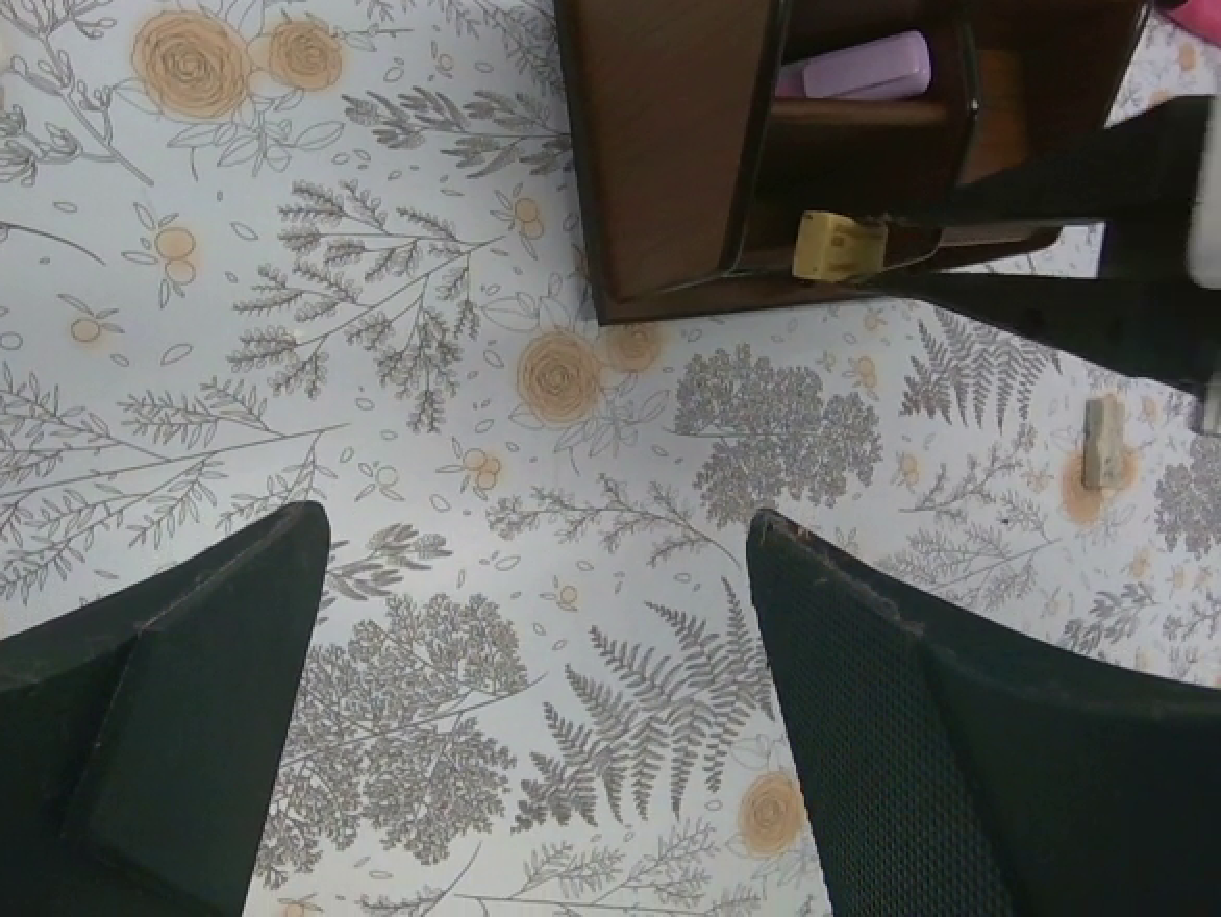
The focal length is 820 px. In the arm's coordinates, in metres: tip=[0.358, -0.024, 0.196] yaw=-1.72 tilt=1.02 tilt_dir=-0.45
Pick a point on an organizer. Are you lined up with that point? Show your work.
Organizer: pixel (701, 167)
Going straight down, the gripper lands at: (331, 500)
Error right in the image ≈ 0.104 m
Error up in the image ≈ 0.115 m
Image right, in the arm's axes = (cos(yaw), sin(yaw)) = (cos(-1.72), sin(-1.72)) = (-0.149, -0.989)
Image up, in the arm's axes = (-sin(yaw), cos(yaw)) = (0.989, -0.149)
Move = error right × image right + error up × image up = 0.104 × (-0.149, -0.989) + 0.115 × (0.989, -0.149) = (0.098, -0.120) m
Target = tip + move = (0.358, -0.024) + (0.098, -0.120) = (0.456, -0.144) m
Distance to move = √(0.098² + (-0.120)²) = 0.155 m
Lined up (within 0.02 m)? 0.155 ≥ 0.02, so no
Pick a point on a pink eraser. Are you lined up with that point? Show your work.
Pink eraser: pixel (890, 67)
Going straight down, the gripper lands at: (331, 500)
Error right in the image ≈ 0.177 m
Error up in the image ≈ 0.159 m
Image right, in the arm's axes = (cos(yaw), sin(yaw)) = (cos(-1.72), sin(-1.72)) = (-0.149, -0.989)
Image up, in the arm's axes = (-sin(yaw), cos(yaw)) = (0.989, -0.149)
Move = error right × image right + error up × image up = 0.177 × (-0.149, -0.989) + 0.159 × (0.989, -0.149) = (0.131, -0.199) m
Target = tip + move = (0.358, -0.024) + (0.131, -0.199) = (0.489, -0.223) m
Distance to move = √(0.131² + (-0.199)²) = 0.238 m
Lined up (within 0.02 m)? 0.238 ≥ 0.02, so no
